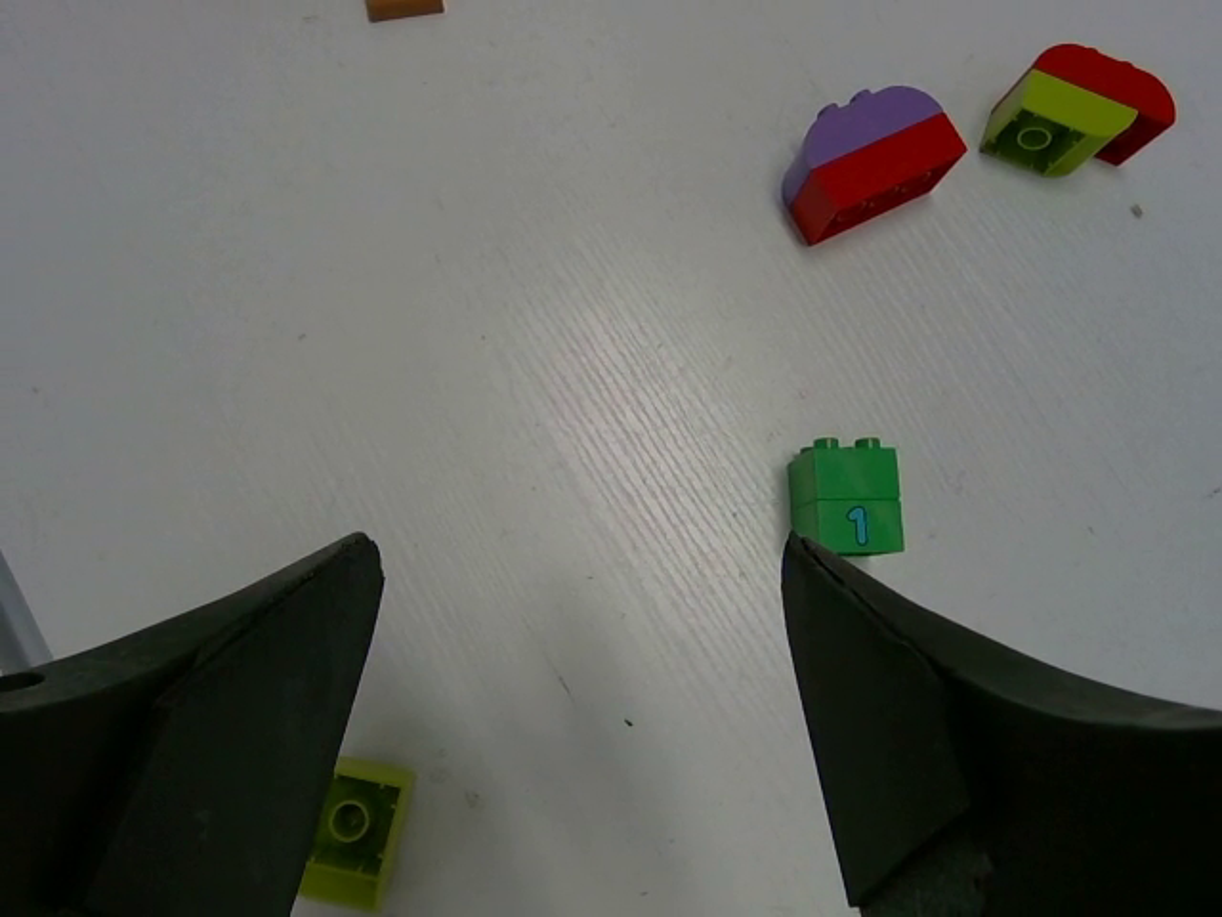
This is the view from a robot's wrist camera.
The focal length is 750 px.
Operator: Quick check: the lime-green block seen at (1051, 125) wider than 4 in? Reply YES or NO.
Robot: NO.
